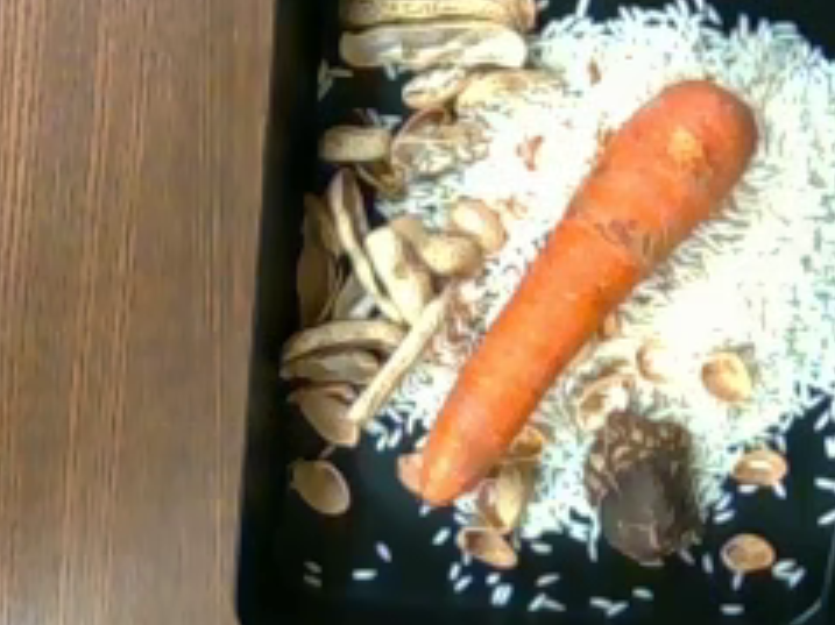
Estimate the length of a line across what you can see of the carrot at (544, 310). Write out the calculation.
Physical size ≈ 12.4 cm
Edge pixels: (423, 451), (732, 95)
Size in pixels = √((732 - 423)² + (451 - 95)²) = 471 px
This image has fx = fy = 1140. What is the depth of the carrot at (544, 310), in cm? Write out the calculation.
Distance from the camera = focal length × physical size / size in pixels = 1140 × 12.4 / 471 = 30.0 cm
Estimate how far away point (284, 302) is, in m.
0.318
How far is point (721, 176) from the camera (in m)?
0.294
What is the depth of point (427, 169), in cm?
31.7
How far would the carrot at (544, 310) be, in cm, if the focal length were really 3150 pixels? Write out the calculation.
Distance from the camera = focal length × physical size / size in pixels = 3150 × 12.4 / 471 = 82.9 cm
